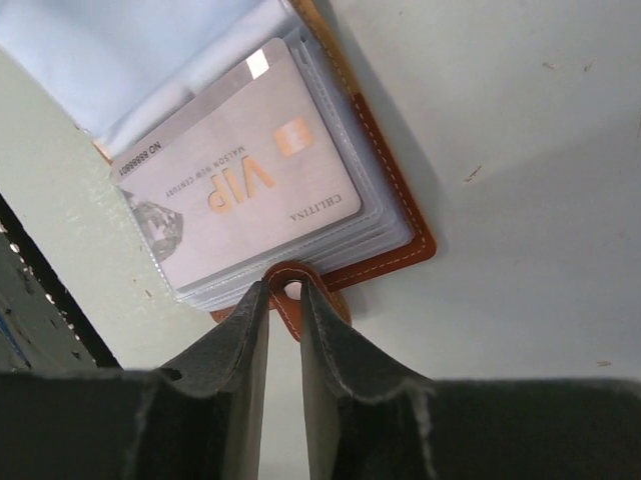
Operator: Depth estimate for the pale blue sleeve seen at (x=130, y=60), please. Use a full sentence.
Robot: The depth at the pale blue sleeve seen at (x=130, y=60) is 13.8 centimetres.
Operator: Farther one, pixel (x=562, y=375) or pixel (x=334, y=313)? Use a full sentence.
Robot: Between pixel (x=562, y=375) and pixel (x=334, y=313), the one lying at greater depth is pixel (x=562, y=375).
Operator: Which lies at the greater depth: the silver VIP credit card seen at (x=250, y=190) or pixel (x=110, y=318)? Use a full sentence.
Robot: Comparing the silver VIP credit card seen at (x=250, y=190) with pixel (x=110, y=318), the object at greater depth is pixel (x=110, y=318).
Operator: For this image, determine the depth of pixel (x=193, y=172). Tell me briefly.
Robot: Pixel (x=193, y=172) has a depth from the camera of 14.2 centimetres.
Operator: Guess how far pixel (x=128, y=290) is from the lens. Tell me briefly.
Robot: Pixel (x=128, y=290) appears at a camera distance of 20.7 centimetres.
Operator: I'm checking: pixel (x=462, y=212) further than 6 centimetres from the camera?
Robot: Yes.
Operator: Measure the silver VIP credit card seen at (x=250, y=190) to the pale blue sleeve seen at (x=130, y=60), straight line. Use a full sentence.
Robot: The estimated distance from the pale blue sleeve seen at (x=130, y=60) to the silver VIP credit card seen at (x=250, y=190) is 6.0 centimetres.
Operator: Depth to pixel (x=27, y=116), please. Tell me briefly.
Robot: Pixel (x=27, y=116) appears at a camera distance of 18.2 centimetres.
